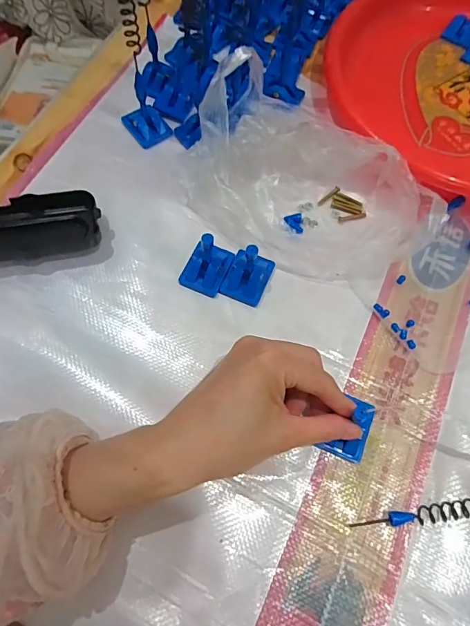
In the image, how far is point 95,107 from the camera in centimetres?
43.3

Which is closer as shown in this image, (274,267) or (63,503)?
(63,503)

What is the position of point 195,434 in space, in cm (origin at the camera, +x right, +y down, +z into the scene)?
(-2.3, 7.0, 24.8)

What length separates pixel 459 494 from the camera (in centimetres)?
29.9

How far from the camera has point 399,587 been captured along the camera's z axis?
27.9cm

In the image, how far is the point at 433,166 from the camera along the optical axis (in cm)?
41.9

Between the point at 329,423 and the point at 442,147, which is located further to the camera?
the point at 442,147

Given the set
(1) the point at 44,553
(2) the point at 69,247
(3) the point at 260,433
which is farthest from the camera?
(2) the point at 69,247

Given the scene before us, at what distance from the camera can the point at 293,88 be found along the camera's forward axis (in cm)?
44.9

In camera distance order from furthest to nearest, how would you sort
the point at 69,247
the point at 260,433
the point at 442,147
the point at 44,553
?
1. the point at 442,147
2. the point at 69,247
3. the point at 260,433
4. the point at 44,553

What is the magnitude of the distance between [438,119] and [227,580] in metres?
0.454

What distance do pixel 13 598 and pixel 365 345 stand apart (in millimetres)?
276

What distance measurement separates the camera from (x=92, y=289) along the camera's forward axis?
1.158ft

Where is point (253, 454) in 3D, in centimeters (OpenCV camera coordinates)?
(1.1, 8.6, 26.1)

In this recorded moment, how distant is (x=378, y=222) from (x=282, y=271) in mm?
100

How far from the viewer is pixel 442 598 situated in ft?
0.911

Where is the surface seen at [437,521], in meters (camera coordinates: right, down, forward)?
(0.137, 0.141, 0.291)

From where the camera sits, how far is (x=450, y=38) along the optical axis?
48.6 centimetres

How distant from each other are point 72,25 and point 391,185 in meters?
0.960

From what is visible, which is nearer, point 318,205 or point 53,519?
point 53,519

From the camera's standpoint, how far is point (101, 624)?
26.4cm

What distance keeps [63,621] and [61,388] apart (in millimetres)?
145

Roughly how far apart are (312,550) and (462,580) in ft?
0.326
